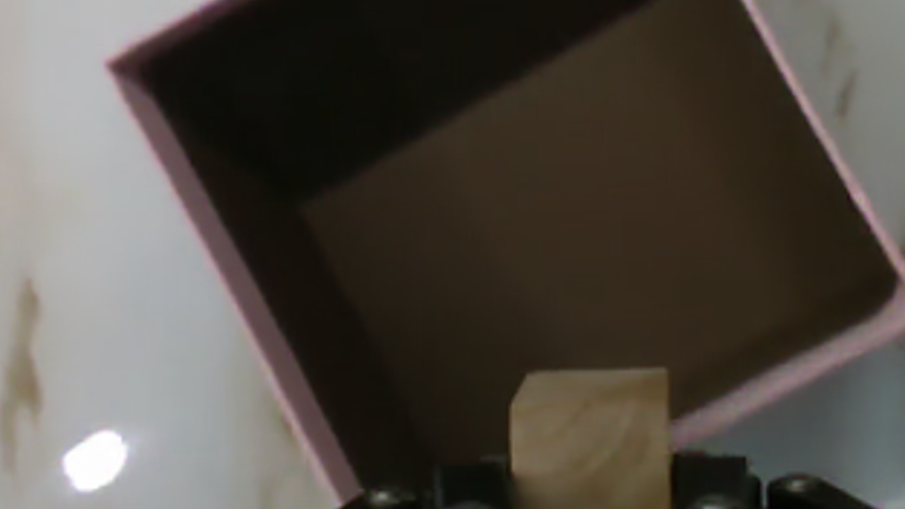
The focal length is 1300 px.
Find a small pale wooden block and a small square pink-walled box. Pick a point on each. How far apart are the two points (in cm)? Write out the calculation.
Small pale wooden block: at (588, 443), depth: about 14.4 cm
Small square pink-walled box: at (212, 229), depth: about 31.7 cm
Difference across the image: about 9.5 cm
Depth difference = 31.7 - 14.4 = 17.3 cm
Distance = sqrt(difference across the image^2 + depth difference^2) = sqrt(9.5^2 + 17.3^2) = 19.7 cm
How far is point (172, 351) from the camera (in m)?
0.38
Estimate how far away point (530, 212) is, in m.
0.37
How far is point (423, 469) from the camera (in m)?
0.36
